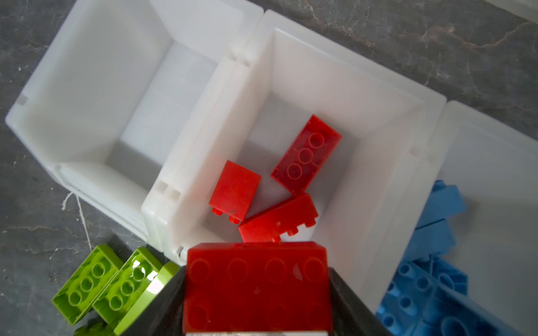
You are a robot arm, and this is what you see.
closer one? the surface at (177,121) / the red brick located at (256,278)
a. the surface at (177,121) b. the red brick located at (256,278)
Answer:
b.
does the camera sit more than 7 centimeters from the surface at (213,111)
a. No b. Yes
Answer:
b.
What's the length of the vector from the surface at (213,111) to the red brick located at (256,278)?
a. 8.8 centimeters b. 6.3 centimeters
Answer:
a.
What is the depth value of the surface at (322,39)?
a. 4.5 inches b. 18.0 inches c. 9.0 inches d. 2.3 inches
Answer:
a.
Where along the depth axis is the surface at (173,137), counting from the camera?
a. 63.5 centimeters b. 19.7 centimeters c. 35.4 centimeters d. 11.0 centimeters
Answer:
b.
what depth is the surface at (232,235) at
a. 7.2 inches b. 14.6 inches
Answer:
a.
